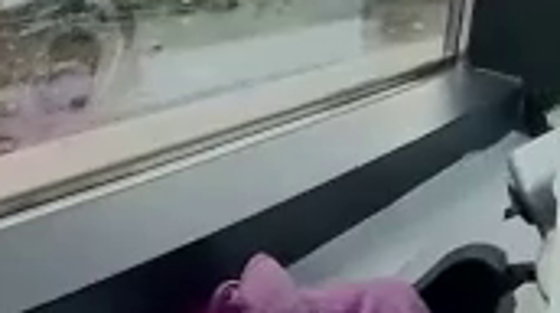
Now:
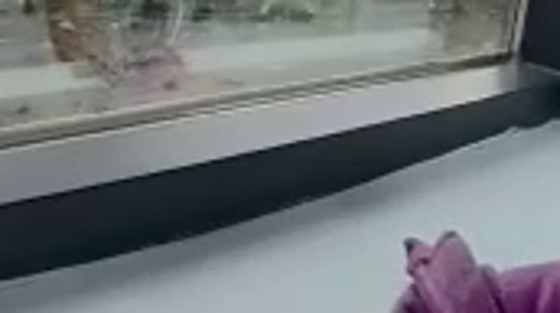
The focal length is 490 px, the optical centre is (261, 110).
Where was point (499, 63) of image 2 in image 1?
[446, 70]
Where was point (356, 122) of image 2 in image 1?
[281, 189]
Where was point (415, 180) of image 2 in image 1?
[361, 246]
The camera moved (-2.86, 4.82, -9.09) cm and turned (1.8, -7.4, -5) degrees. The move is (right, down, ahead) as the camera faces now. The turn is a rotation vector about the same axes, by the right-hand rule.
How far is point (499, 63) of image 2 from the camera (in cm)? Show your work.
In image 1: (446, 70)
Lens distortion: too large to triangulate
Estimated depth ≈ 54.0 cm
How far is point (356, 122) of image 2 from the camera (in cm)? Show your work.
In image 1: (281, 189)
Lens distortion: small
Without the rotation = (281, 189) rotated by (-1.8, 7.4, 5) degrees = (337, 210)
Shift in y = 210 - 122 = 88 px
Pixels from centre = 210 - 110 = 100 px
Depth = (focal length × move down - pixels from centre × move ahead) / shift = (490 × 4.82 - 100 × (-9.09)) / 88 = (2361.8 - (-909)) / 88 = 3270.8 / 88 = 37.2 cm
